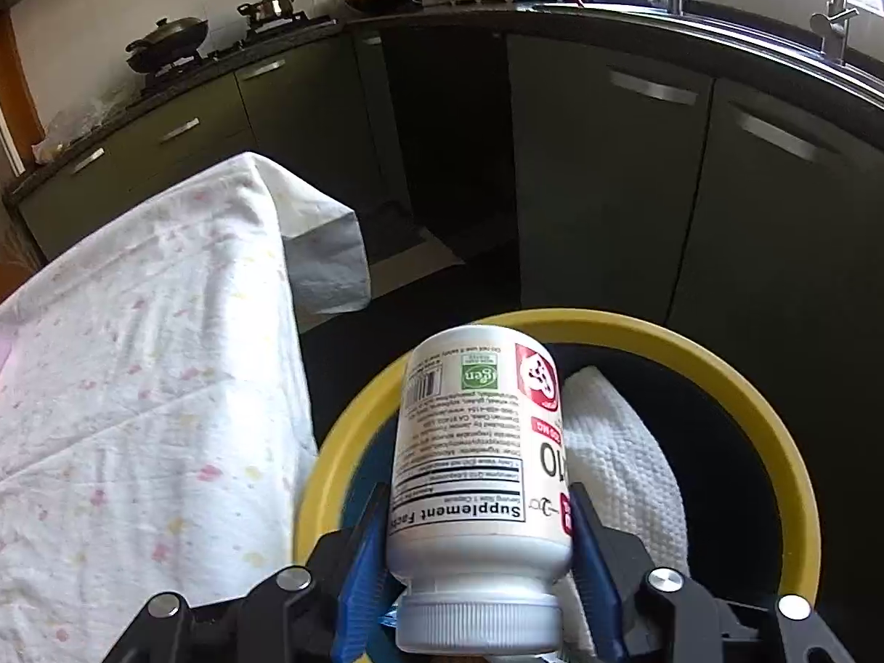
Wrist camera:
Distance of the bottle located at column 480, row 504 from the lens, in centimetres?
Approximately 9.0 centimetres.
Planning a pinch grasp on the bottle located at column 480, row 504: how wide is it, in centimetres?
Maybe 4.1 centimetres.
